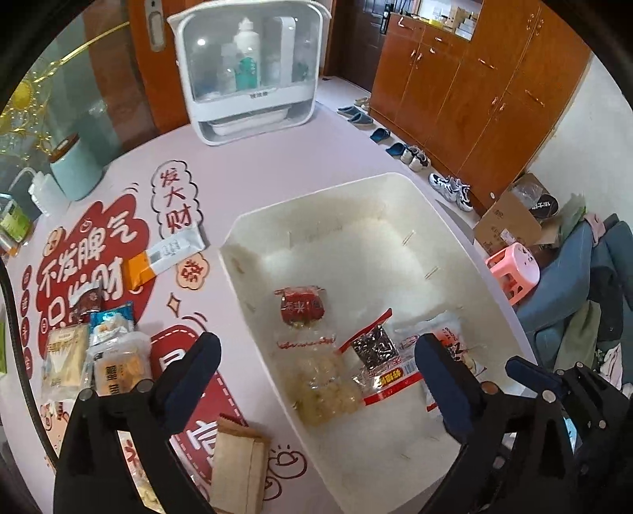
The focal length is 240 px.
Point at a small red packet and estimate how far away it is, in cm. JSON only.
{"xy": [302, 307], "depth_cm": 25.2}
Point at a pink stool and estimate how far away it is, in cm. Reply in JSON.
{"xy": [514, 273], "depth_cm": 92.3}
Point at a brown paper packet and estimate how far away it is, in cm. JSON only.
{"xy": [241, 467], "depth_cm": 18.2}
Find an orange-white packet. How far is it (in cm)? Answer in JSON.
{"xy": [165, 257], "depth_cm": 27.8}
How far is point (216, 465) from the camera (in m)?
0.180
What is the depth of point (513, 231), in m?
1.042
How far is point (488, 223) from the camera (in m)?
1.186
